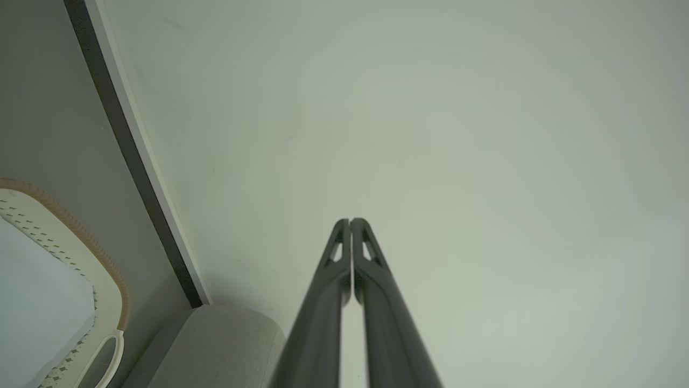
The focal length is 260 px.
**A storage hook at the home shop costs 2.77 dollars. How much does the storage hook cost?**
2.77 dollars

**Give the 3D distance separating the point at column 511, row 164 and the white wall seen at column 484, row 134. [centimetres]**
Roughly 10.0 centimetres

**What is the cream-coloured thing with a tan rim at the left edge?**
It looks like a basket with a loop handle.

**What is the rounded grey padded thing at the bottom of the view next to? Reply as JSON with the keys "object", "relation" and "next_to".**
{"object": "rounded grey padded thing", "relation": "next to", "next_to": "white wall"}

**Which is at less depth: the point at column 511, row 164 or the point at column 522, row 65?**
The point at column 522, row 65

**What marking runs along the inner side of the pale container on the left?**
Rows of small dark dashes or holes

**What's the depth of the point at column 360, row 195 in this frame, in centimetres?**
Roughly 63.2 centimetres

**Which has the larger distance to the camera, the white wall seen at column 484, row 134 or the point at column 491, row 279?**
The point at column 491, row 279

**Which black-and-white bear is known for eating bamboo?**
The giant panda

